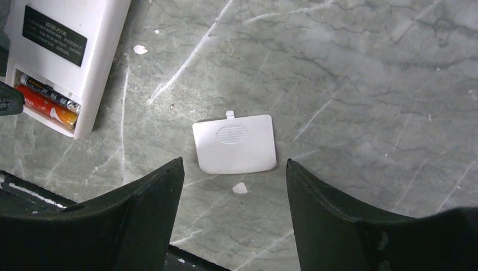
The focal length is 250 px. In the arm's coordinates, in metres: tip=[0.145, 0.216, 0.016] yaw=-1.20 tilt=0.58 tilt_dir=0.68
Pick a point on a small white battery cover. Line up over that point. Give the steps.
Small white battery cover: pixel (234, 140)
Where the gripper would land: (237, 159)
Error right in the image ≈ -0.001 m
Error up in the image ≈ 0.013 m
Image right, in the arm's axes = (cos(yaw), sin(yaw)) = (cos(-1.20), sin(-1.20)) = (0.362, -0.932)
Image up, in the arm's axes = (-sin(yaw), cos(yaw)) = (0.932, 0.362)
Move = error right × image right + error up × image up = -0.001 × (0.362, -0.932) + 0.013 × (0.932, 0.362) = (0.012, 0.006) m
Target = tip + move = (0.145, 0.216) + (0.012, 0.006) = (0.157, 0.222) m
Length of the move = √(0.012² + 0.006²) = 0.013 m
Already lined up (within 0.02 m)? 0.013 < 0.02, so yes
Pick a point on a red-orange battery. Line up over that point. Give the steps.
Red-orange battery: pixel (37, 101)
Where the gripper would land: (237, 159)
Error right in the image ≈ -0.126 m
Error up in the image ≈ 0.036 m
Image right, in the arm's axes = (cos(yaw), sin(yaw)) = (cos(-1.20), sin(-1.20)) = (0.362, -0.932)
Image up, in the arm's axes = (-sin(yaw), cos(yaw)) = (0.932, 0.362)
Move = error right × image right + error up × image up = -0.126 × (0.362, -0.932) + 0.036 × (0.932, 0.362) = (-0.012, 0.130) m
Target = tip + move = (0.145, 0.216) + (-0.012, 0.130) = (0.133, 0.346) m
Length of the move = √((-0.012)² + 0.130²) = 0.131 m
Already lined up (within 0.02 m)? 0.131 ≥ 0.02, so no
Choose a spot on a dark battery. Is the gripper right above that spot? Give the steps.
Dark battery: pixel (30, 82)
Where the gripper would land: (237, 159)
Error right in the image ≈ -0.125 m
Error up in the image ≈ 0.049 m
Image right, in the arm's axes = (cos(yaw), sin(yaw)) = (cos(-1.20), sin(-1.20)) = (0.362, -0.932)
Image up, in the arm's axes = (-sin(yaw), cos(yaw)) = (0.932, 0.362)
Move = error right × image right + error up × image up = -0.125 × (0.362, -0.932) + 0.049 × (0.932, 0.362) = (0.000, 0.134) m
Target = tip + move = (0.145, 0.216) + (0.000, 0.134) = (0.145, 0.350) m
Length of the move = √(0.000² + 0.134²) = 0.134 m
Lined up (within 0.02 m)? 0.134 ≥ 0.02, so no
